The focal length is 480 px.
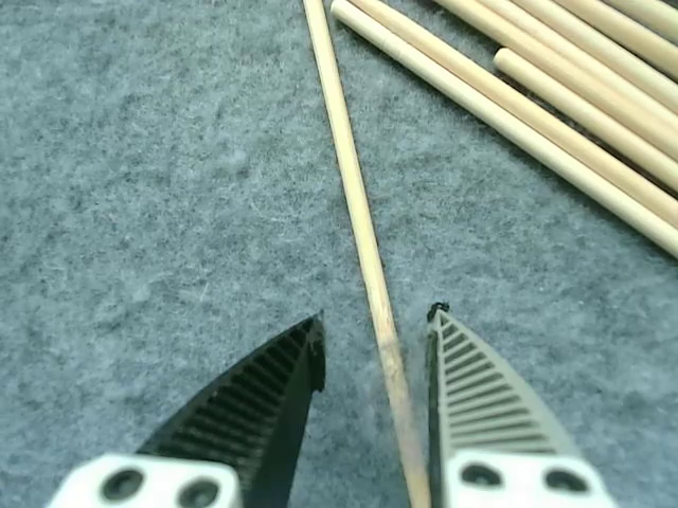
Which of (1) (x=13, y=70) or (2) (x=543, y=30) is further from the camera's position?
(1) (x=13, y=70)

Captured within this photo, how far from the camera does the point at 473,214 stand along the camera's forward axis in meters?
0.134

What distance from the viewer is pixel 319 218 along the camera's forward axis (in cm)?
14.0

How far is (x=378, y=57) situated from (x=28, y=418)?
0.153m

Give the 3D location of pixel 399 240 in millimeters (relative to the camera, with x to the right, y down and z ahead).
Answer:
(18, -4, 136)

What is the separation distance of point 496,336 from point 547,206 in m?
0.038

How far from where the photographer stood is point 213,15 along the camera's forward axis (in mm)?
151

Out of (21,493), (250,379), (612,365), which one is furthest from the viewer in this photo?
(21,493)

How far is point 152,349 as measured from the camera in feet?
0.470

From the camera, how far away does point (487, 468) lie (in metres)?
0.074

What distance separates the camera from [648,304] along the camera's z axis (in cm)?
12.5

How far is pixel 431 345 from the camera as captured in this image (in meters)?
0.117

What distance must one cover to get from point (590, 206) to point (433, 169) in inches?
1.68

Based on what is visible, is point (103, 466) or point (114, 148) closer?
point (103, 466)

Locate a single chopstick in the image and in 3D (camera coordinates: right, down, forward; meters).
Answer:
[359, 212], at (0.006, -0.012, 0.136)

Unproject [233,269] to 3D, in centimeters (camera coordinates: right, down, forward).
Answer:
(-3.1, 0.5, 14.2)

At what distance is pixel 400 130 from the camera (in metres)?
0.139

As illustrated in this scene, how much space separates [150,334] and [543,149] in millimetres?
124
